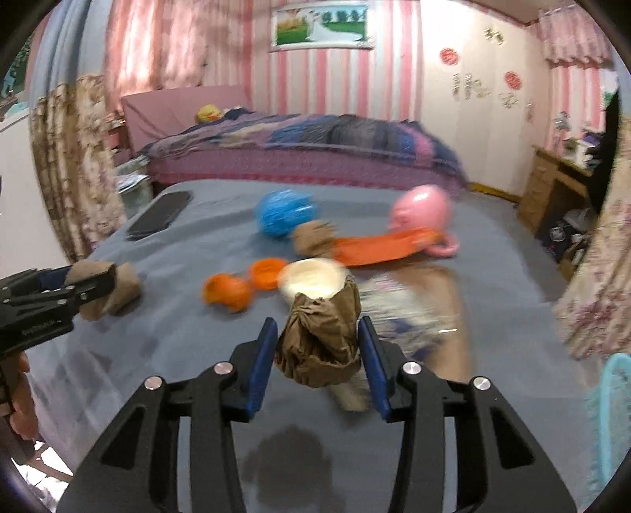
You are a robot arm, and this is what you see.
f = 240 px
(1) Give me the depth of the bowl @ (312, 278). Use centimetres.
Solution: The camera is 24.4 cm from the bowl @ (312, 278).
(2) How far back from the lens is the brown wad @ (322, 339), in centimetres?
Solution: 10.6 cm or so.
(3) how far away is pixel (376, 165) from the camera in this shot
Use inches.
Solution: Somewhere near 42.4 in.
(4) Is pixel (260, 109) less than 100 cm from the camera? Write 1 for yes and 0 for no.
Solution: 0
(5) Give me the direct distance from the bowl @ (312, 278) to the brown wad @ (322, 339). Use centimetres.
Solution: I'd say 13.9 cm.
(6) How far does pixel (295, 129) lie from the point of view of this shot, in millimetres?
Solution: About 1200 mm.
